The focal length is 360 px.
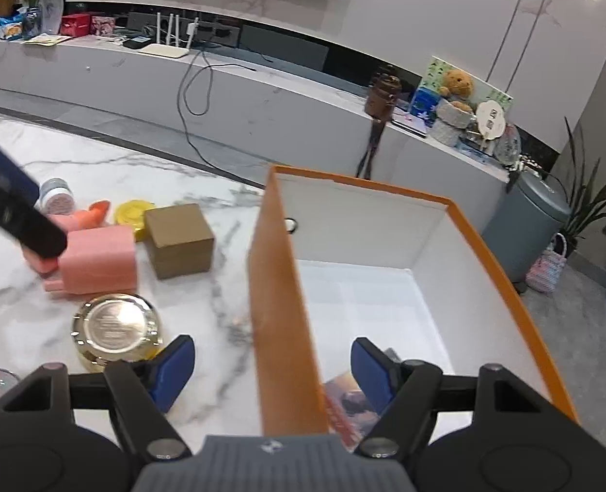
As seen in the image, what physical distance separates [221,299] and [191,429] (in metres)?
0.131

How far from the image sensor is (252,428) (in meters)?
0.250

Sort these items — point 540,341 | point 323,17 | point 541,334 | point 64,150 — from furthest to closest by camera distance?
1. point 323,17
2. point 541,334
3. point 64,150
4. point 540,341

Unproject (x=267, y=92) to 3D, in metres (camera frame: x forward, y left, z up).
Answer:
(1.227, 0.120, 0.555)

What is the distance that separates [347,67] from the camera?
137.0 centimetres

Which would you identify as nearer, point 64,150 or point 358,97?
point 64,150

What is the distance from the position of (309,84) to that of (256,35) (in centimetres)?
34.1

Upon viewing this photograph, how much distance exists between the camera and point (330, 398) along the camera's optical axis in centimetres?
26.8

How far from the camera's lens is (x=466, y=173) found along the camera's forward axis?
1.245 m

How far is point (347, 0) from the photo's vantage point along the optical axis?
46.33 inches

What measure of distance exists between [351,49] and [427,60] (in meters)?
0.310

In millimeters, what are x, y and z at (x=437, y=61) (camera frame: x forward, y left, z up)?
(1233, -540, 725)

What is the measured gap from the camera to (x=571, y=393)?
0.931 metres

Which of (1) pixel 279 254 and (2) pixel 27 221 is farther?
(1) pixel 279 254

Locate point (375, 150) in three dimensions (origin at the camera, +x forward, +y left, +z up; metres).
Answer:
(1.275, -0.266, 0.345)

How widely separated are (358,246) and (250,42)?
1.338 metres

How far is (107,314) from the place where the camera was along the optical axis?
9.96 inches

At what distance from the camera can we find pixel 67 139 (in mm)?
461

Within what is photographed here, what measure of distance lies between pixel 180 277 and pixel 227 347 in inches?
3.50

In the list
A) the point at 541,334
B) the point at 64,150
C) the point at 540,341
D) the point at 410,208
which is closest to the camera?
the point at 540,341

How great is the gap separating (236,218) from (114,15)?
5.455 feet

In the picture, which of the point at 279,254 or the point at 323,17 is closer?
the point at 279,254

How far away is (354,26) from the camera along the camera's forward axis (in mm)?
1239
